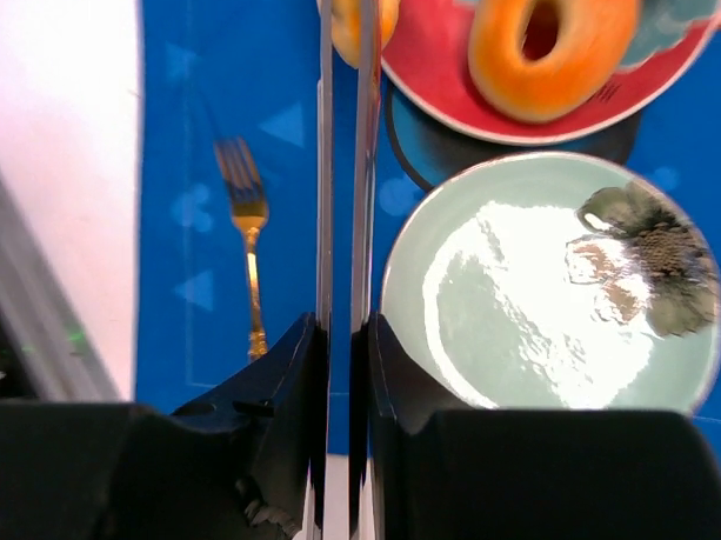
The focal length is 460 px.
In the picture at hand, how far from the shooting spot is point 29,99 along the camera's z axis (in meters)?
0.371

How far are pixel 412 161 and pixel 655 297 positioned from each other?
0.565 feet

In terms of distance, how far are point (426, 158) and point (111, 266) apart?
252mm

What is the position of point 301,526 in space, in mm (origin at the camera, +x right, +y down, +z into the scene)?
(-12, 51, 90)

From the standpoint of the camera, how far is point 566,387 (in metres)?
0.287

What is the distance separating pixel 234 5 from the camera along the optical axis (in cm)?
33.4

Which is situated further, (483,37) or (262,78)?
(262,78)

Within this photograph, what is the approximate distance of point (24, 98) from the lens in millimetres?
372

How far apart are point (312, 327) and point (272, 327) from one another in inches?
8.29

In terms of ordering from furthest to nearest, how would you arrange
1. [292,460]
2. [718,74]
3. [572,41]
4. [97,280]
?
[97,280] → [718,74] → [572,41] → [292,460]

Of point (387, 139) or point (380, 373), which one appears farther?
point (387, 139)

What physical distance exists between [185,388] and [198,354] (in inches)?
1.09

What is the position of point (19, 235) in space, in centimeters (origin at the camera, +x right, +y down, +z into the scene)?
(-27.6, -2.8, 37.1)

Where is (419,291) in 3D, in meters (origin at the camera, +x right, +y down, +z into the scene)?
(0.038, 0.014, 0.299)

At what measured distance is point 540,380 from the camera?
29.0 centimetres

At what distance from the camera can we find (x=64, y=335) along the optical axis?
14.27 inches

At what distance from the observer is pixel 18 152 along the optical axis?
0.372 meters

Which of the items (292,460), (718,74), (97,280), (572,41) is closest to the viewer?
(292,460)

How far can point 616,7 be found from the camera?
0.227m

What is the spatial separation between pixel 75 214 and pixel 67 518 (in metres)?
0.396

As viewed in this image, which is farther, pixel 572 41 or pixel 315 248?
pixel 315 248

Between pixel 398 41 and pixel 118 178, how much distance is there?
233 millimetres

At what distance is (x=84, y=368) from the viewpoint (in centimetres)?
35.9
